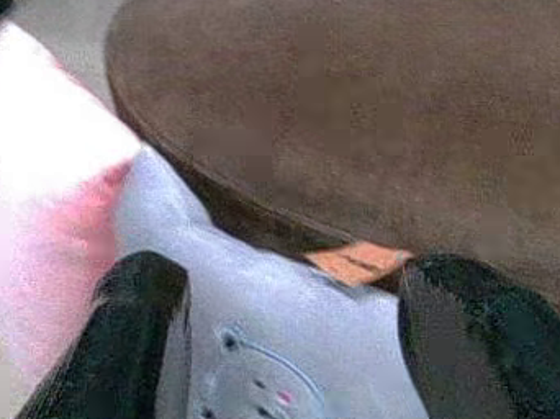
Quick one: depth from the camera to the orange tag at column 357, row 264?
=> 37.1 cm.
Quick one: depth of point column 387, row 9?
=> 49.3 cm.
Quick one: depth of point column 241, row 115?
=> 44.6 cm.
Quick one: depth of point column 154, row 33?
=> 54.8 cm.
